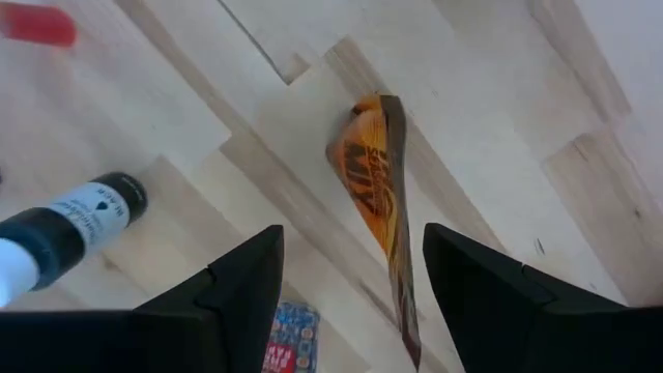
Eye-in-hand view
When the orange-brown packet at (375, 187) is spotted after the dark bottle at (71, 224) during a straight side-to-side glance across the photo, toward which side, left or right, is the glance moving?
Answer: right
From the camera's view, to which side is the dark bottle at (71, 224) displaced from the gripper, left or right?
Answer: left
